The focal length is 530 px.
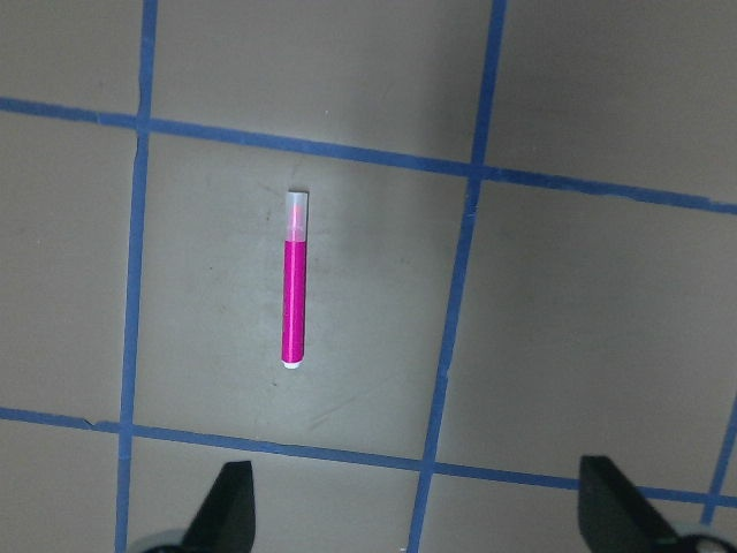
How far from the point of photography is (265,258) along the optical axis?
0.401 meters

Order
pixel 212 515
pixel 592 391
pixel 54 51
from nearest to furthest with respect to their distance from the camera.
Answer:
pixel 212 515
pixel 54 51
pixel 592 391

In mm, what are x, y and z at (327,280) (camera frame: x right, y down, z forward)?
(-33, 1, 405)

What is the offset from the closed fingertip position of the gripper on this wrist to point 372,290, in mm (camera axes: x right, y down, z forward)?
(-12, -48, 247)

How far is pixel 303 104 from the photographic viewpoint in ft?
1.247

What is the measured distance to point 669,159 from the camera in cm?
39.1

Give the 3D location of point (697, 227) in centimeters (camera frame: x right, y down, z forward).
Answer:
(24.5, -3.9, 40.1)

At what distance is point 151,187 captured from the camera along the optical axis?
0.390m

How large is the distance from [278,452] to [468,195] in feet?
0.827

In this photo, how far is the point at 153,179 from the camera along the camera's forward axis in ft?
1.277

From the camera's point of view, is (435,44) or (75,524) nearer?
(435,44)

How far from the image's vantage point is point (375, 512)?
444 mm

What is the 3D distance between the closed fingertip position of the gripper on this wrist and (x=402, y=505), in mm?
311

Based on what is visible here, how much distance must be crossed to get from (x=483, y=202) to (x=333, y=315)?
14.1cm

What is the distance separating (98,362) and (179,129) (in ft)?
0.624

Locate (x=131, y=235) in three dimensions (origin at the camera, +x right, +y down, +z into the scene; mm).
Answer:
(-178, -32, 397)

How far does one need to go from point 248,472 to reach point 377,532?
34.9 centimetres

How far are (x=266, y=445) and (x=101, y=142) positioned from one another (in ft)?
0.856

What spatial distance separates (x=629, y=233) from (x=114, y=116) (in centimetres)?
38.6

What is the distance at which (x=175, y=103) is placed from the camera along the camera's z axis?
379 millimetres

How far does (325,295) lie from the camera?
0.407m

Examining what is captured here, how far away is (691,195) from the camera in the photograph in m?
0.397

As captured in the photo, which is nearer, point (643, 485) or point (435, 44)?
point (435, 44)

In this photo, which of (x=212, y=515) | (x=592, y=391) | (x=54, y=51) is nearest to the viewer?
(x=212, y=515)

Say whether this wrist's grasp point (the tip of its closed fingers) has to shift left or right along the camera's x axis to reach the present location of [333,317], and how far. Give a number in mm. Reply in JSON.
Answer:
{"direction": "left", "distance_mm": 42}

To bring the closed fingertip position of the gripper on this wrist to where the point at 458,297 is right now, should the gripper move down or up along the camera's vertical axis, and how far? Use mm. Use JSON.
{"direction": "up", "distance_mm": 43}

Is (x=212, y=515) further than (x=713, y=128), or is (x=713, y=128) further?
(x=713, y=128)
